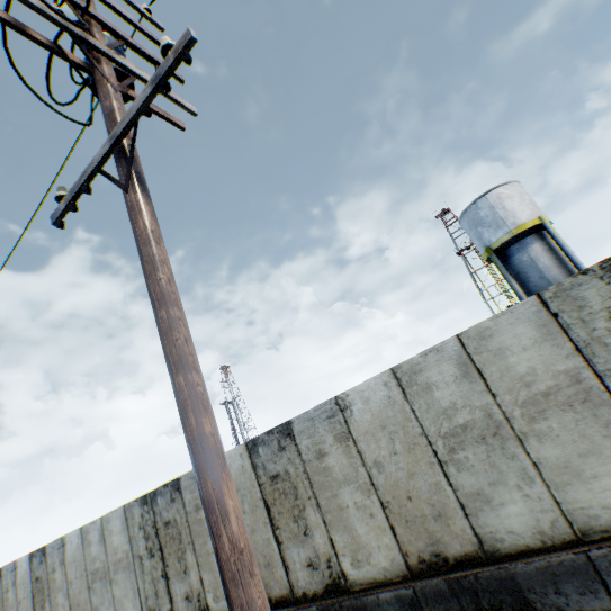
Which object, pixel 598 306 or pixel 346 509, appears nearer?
pixel 598 306

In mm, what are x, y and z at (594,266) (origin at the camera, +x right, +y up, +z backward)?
(3812, 520, -4743)

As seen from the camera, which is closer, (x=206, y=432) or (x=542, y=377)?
(x=206, y=432)

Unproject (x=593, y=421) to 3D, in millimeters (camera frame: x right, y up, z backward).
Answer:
(3654, -1472, -4604)

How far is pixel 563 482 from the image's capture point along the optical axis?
471 cm

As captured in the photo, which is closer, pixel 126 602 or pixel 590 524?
pixel 590 524

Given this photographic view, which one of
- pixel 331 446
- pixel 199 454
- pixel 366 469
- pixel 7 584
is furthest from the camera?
pixel 7 584

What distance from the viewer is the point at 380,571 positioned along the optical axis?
5.89m

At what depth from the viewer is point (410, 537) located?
5695 millimetres

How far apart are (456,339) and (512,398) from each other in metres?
1.10

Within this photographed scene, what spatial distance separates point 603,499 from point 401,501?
2638 mm

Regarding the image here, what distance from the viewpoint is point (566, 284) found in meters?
4.89

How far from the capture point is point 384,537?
5.92 meters

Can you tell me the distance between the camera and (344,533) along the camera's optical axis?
248 inches

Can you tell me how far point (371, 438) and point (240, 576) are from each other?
178 inches

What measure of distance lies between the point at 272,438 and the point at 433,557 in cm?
337

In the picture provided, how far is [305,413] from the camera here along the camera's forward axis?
6.98 meters

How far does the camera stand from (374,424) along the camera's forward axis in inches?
244

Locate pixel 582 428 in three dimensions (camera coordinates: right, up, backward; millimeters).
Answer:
(3550, -1575, -4657)

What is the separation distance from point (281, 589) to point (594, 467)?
5.73 m

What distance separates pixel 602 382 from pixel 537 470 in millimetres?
1441

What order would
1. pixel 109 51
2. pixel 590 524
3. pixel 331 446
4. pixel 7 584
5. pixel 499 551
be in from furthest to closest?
pixel 7 584, pixel 331 446, pixel 499 551, pixel 590 524, pixel 109 51

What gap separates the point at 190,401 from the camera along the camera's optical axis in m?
2.36
